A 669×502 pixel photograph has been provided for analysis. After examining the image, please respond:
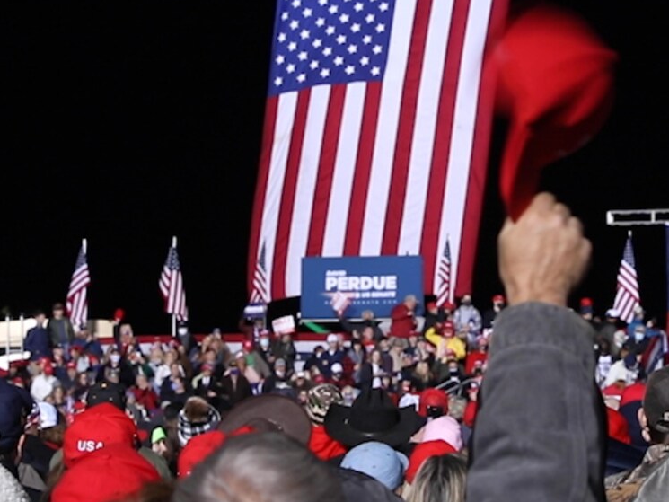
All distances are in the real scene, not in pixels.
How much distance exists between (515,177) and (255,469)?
50cm

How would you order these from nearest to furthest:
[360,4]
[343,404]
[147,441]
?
[343,404]
[147,441]
[360,4]

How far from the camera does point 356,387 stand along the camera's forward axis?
938 inches

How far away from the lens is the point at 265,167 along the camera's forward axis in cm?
2153

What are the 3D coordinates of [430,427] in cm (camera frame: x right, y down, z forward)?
(31, 57, 648)

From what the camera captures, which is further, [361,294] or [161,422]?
[361,294]

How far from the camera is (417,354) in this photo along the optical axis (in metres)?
25.7

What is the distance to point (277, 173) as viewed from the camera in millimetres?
21288

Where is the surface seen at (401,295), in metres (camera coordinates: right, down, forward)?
(0.83, 0.54, 24.69)

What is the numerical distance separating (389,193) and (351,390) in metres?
2.82

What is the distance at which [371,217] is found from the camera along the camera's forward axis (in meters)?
21.0

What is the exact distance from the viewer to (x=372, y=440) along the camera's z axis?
22.5ft

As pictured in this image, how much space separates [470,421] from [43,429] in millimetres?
1854

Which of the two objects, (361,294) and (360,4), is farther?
(361,294)

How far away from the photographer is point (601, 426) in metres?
2.30

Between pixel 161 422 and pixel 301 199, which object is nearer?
pixel 161 422

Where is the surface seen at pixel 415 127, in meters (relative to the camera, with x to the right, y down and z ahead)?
(0.83, -1.28, 20.53)

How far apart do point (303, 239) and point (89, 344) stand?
30.7 ft

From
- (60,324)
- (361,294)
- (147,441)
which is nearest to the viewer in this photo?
(147,441)

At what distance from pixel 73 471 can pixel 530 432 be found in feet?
5.15

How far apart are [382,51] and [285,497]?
60.3 feet

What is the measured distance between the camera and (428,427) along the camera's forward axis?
6.59 metres

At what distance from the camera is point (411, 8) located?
2029cm
